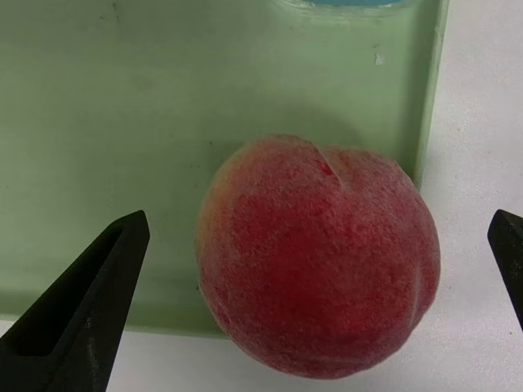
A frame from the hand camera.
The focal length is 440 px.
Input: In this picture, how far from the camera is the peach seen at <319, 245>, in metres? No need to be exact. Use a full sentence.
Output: Relative to the camera, the peach seen at <319, 245> sits at a depth of 0.10 metres.
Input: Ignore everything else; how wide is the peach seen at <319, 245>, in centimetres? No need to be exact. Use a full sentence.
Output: The real width of the peach seen at <319, 245> is roughly 7 centimetres.
